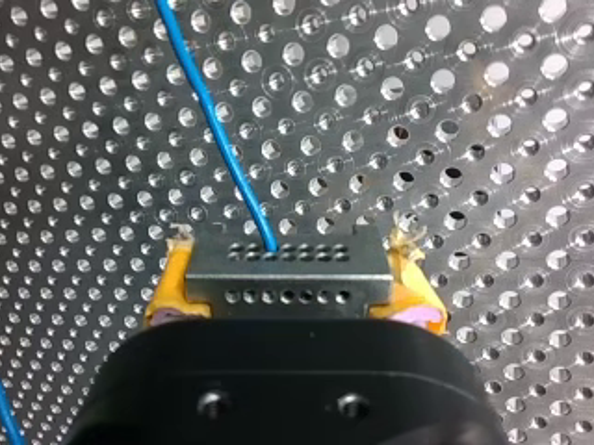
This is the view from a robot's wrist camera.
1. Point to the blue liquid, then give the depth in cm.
not in view
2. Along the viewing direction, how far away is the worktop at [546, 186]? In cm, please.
22.6
